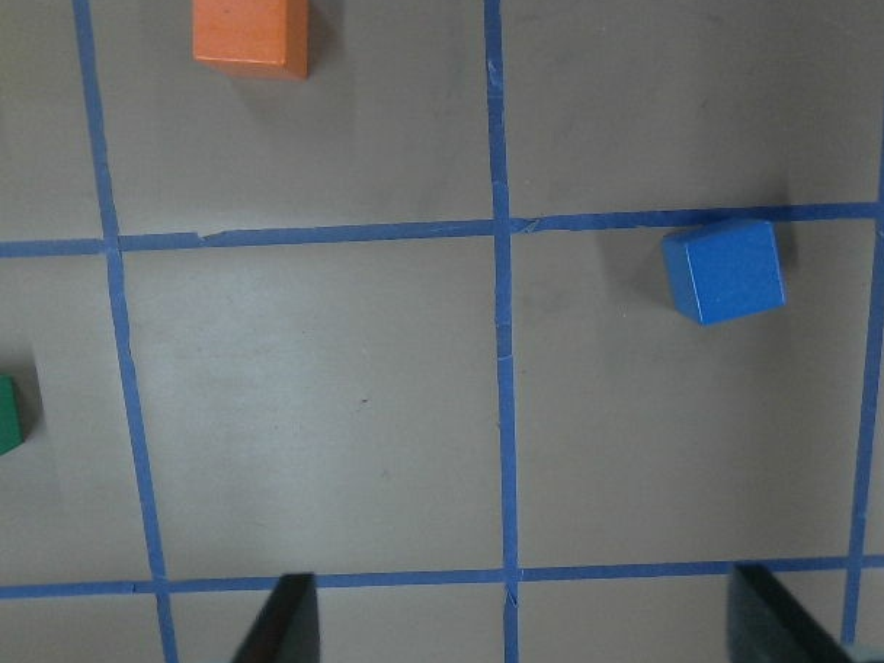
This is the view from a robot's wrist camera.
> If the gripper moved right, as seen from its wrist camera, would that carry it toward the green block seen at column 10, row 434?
No.
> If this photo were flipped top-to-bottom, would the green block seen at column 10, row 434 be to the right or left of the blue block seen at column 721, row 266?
Left.
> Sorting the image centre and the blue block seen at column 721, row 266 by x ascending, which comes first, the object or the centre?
The centre.
